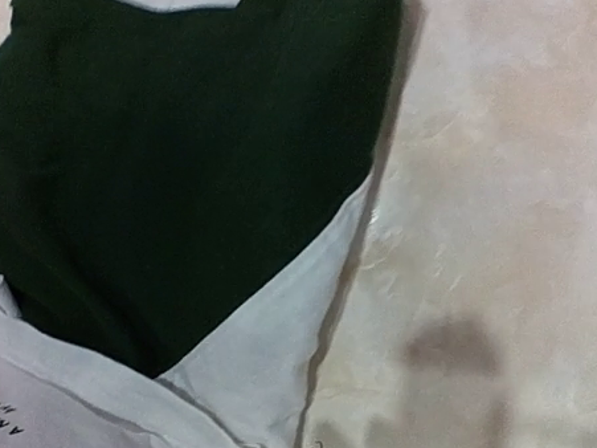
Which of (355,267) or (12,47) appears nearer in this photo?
(355,267)

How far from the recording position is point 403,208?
182 millimetres

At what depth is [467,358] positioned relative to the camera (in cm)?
16.8

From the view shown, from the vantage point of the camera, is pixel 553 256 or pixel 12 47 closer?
pixel 553 256

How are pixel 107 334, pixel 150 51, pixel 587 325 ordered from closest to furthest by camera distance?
1. pixel 587 325
2. pixel 107 334
3. pixel 150 51

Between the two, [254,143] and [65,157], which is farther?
[65,157]

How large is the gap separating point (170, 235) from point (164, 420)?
80 mm

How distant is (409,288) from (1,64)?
0.253 metres

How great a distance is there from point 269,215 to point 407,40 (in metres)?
0.103

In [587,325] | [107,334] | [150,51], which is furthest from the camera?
[150,51]

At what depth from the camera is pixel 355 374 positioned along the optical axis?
177 millimetres

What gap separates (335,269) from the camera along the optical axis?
0.163m

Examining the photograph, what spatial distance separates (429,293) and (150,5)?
8.15 inches

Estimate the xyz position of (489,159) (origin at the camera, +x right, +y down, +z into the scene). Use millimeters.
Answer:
(80, -27, 177)

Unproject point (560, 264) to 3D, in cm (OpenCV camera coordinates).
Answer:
(10.8, 1.6, 16.5)

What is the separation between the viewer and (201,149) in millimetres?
188

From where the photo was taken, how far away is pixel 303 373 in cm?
17.0

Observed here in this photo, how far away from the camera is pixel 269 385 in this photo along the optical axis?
0.167m

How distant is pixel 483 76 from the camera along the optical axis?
0.594 feet

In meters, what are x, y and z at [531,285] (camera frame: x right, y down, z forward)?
(0.095, 0.024, 0.166)

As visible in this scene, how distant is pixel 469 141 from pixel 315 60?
0.237 feet

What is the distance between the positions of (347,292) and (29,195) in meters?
0.166

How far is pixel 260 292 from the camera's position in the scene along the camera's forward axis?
16.8 cm
